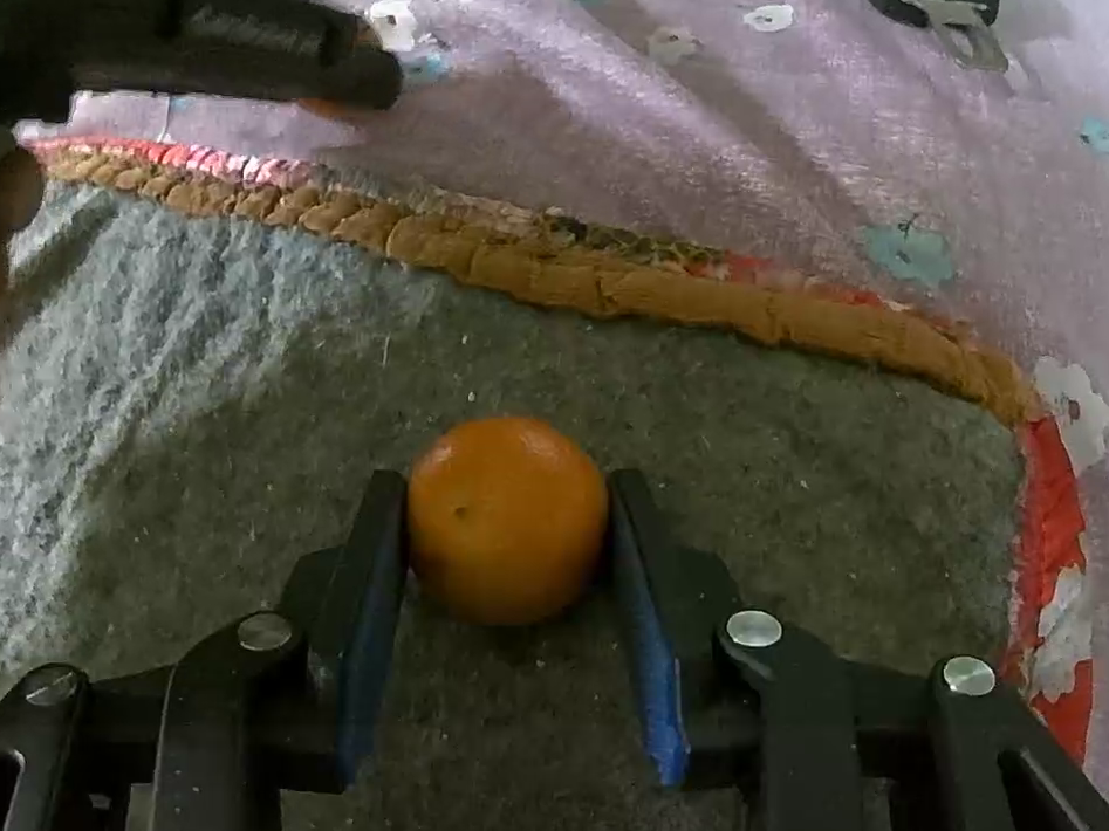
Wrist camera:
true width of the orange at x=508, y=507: 0.03 metres
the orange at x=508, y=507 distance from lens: 0.10 metres
